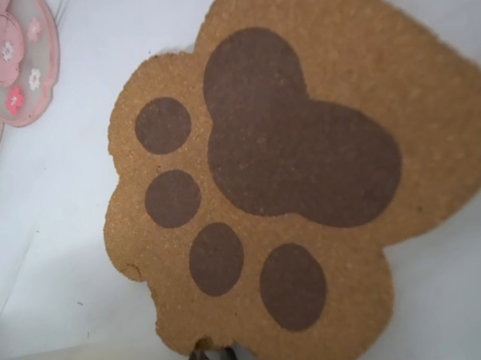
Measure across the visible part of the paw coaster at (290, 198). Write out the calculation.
True span ~ 10.3 cm
Edge pixels: (132, 75), (384, 246)
Span in the image = sqrt((384 - 132)**2 + (246 - 75)**2) = 305 px
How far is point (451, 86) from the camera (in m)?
0.061
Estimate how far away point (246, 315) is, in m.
0.086
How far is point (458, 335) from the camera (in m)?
0.067
